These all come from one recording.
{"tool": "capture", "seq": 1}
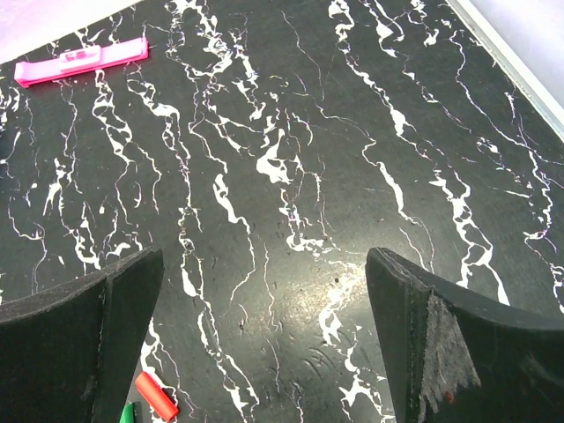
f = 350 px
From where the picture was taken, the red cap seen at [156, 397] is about 26.7 centimetres away.
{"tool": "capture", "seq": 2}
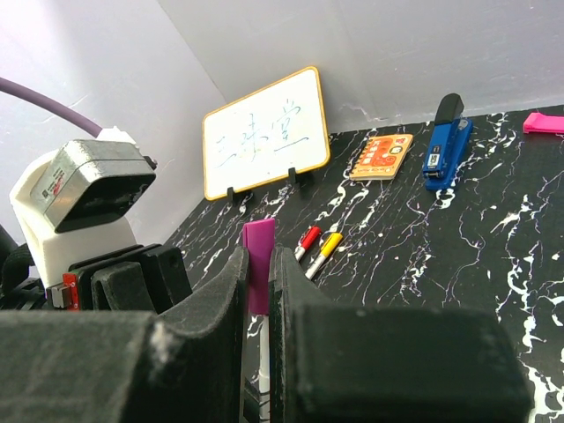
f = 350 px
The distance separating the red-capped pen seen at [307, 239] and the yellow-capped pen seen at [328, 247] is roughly 4.2 centimetres.
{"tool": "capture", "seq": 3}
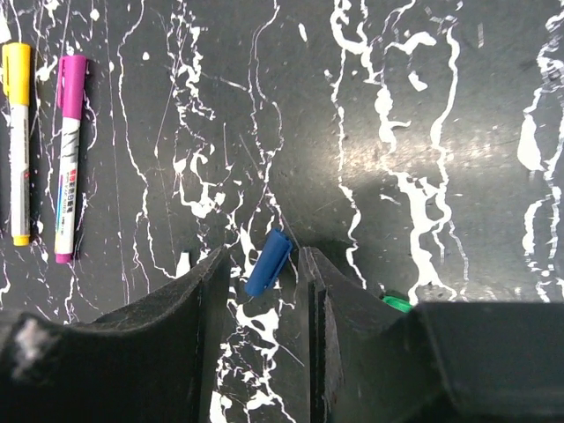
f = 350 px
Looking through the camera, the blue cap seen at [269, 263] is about 20.0 centimetres away.
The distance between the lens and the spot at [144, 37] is 22.0 centimetres.
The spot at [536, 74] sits 16.8 centimetres from the camera.
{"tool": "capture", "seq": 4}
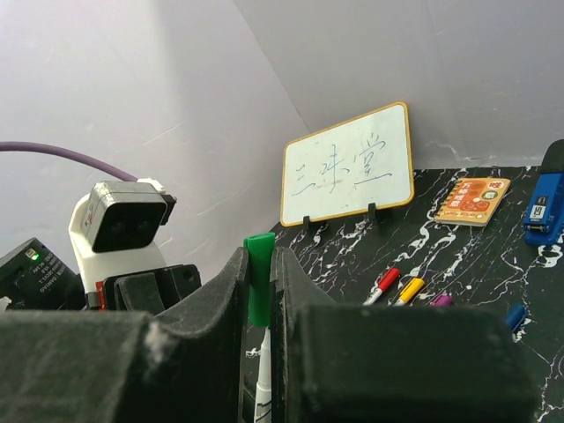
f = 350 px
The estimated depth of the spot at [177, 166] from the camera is 75.0 centimetres.
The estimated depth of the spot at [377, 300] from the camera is 49.2 centimetres.
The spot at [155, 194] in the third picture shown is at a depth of 22.6 centimetres.
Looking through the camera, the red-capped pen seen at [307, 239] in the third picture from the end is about 51.9 centimetres away.
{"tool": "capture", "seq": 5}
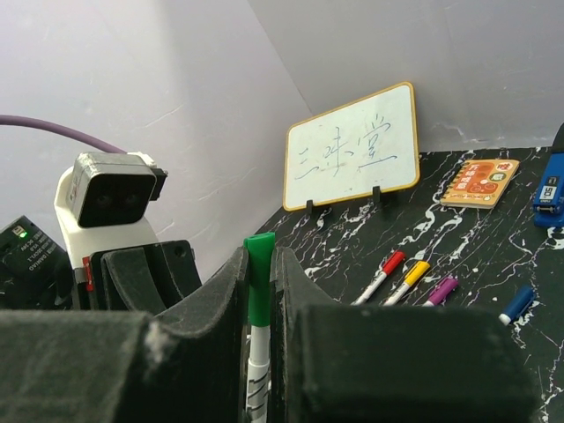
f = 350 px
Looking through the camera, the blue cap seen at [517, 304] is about 35.1 centimetres away.
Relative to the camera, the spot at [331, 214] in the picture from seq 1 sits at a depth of 30.3 centimetres.
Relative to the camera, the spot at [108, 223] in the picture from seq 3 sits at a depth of 23.7 centimetres.
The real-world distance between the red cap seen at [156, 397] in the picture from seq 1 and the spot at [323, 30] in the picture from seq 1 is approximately 38.2 centimetres.
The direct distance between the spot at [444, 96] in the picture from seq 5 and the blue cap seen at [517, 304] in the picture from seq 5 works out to 40.3 centimetres.
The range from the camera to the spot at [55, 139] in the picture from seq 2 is 65.3 centimetres.
